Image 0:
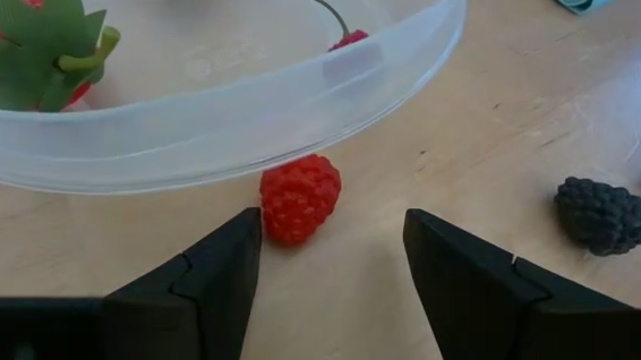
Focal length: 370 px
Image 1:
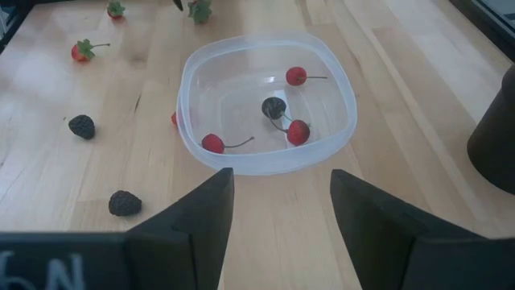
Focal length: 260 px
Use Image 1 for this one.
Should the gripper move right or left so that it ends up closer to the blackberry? Left.
